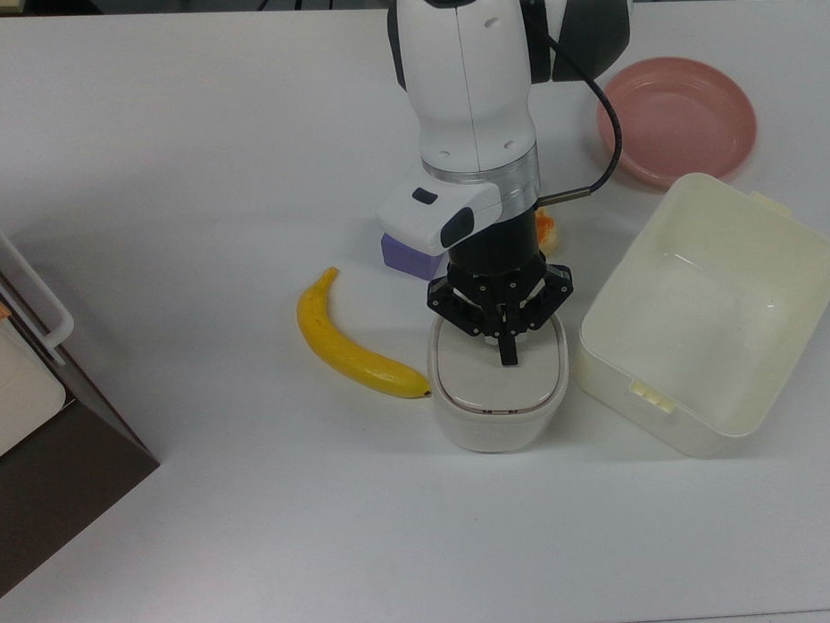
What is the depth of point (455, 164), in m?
0.56
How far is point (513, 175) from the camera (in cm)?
57.2
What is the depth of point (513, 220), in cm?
61.4
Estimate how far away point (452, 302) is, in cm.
68.5
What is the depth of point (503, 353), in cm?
72.6
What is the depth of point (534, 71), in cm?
61.1
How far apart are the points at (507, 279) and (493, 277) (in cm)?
3.7
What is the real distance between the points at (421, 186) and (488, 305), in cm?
14.1
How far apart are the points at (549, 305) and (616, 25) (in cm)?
23.3
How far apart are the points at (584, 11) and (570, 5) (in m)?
0.01
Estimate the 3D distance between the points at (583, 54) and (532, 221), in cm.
13.1
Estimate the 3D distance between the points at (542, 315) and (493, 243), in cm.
10.9
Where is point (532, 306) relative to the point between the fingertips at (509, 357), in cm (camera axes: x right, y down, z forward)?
1.9, -4.8, -3.2
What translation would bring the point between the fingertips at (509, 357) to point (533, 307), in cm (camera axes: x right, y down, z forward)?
2.0, -4.7, -3.4
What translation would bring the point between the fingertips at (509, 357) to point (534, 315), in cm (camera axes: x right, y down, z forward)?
2.0, -4.0, -5.1
